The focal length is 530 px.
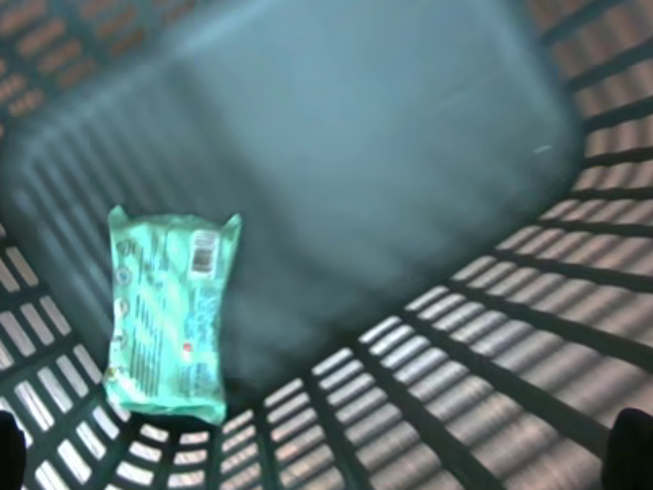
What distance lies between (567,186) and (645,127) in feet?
0.20

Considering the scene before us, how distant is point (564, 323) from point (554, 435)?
68mm

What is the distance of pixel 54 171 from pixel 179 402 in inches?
6.56

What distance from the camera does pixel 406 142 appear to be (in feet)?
1.20

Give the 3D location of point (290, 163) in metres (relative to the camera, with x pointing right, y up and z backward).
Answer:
(-0.024, 0.054, -0.353)

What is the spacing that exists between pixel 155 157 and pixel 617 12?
0.28 metres

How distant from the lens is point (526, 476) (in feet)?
0.56

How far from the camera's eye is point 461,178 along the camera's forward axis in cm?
37.1

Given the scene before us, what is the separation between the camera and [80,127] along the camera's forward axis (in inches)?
13.04

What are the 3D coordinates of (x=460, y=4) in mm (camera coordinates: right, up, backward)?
(91, 166, -370)

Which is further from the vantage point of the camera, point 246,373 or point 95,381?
point 246,373

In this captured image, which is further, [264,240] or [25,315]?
[264,240]

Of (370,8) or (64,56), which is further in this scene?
(370,8)

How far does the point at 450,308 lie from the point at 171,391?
0.568ft

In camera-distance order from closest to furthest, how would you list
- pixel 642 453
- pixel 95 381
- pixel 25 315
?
pixel 642 453
pixel 25 315
pixel 95 381

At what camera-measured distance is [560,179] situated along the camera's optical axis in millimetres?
374

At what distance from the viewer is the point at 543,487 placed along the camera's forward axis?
164 mm

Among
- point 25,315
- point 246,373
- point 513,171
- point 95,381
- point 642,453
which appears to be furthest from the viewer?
point 513,171

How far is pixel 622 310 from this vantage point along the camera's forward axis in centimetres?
21.9

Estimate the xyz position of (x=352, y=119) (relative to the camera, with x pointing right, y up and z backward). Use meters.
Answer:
(0.017, 0.084, -0.359)

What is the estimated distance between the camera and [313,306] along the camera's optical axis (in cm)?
35.4

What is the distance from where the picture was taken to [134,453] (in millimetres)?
291

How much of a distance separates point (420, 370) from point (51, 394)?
18.9 cm
